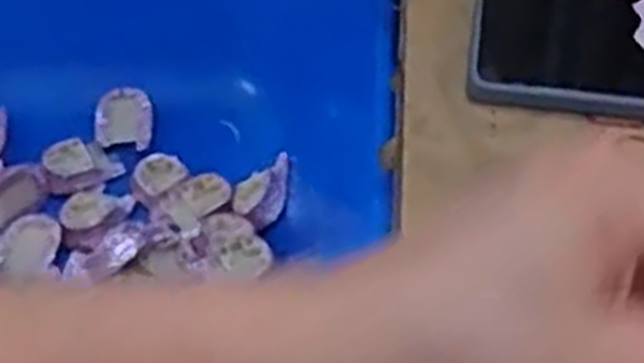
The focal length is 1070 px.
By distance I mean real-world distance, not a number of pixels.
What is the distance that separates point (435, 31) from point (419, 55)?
1.5cm

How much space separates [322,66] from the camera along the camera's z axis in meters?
0.767

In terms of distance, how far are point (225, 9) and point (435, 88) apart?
0.323 meters

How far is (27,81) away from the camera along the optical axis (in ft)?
2.720

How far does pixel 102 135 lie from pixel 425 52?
35.8 centimetres

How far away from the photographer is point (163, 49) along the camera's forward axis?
2.631ft

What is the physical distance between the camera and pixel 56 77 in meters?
0.825

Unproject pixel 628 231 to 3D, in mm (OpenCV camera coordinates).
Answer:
(74, 12, 253)

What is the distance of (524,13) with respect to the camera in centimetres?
63.7

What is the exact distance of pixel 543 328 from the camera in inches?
9.53

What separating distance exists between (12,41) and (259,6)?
18.7 cm

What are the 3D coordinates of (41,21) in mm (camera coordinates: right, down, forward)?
(-202, -117, 809)

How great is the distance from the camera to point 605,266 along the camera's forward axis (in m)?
0.250

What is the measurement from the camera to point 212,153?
812mm

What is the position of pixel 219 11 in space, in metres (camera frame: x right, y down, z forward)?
(-0.073, -0.123, 0.785)

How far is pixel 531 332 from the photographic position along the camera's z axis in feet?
0.793
